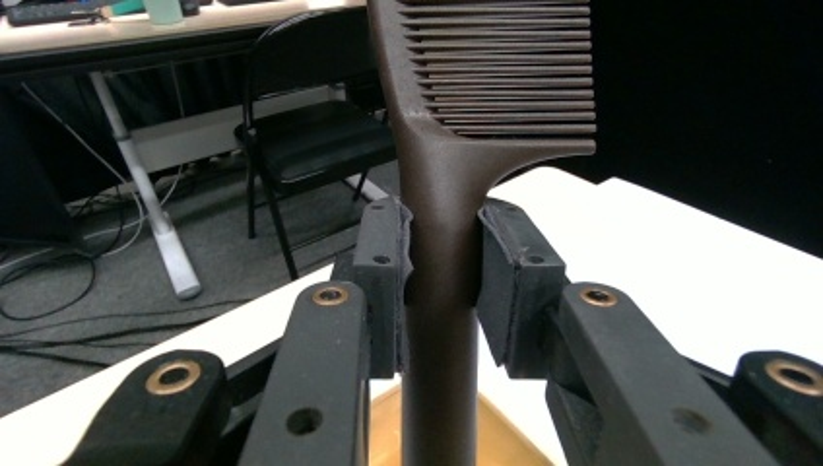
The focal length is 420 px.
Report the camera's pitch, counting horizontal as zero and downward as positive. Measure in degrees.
37 deg.
